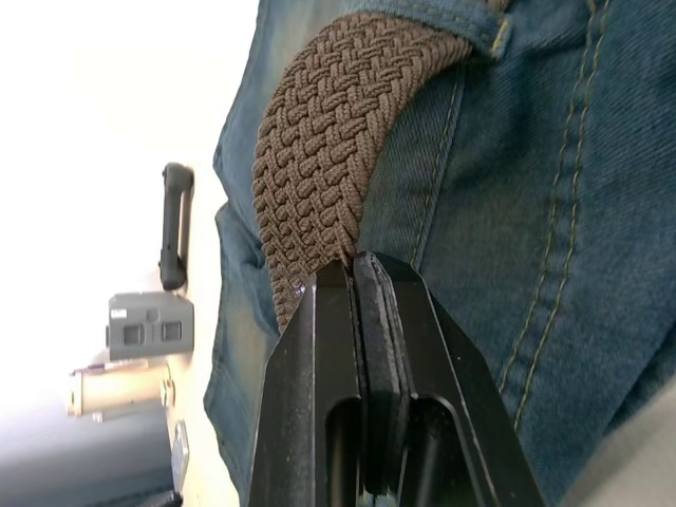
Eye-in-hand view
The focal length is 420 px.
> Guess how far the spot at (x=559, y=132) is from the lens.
~11.7 cm
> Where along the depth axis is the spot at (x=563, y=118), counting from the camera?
~11.6 cm
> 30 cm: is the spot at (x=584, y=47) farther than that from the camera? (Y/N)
N
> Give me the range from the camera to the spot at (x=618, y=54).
~10.3 cm
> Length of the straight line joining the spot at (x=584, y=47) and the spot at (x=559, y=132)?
~2.3 cm
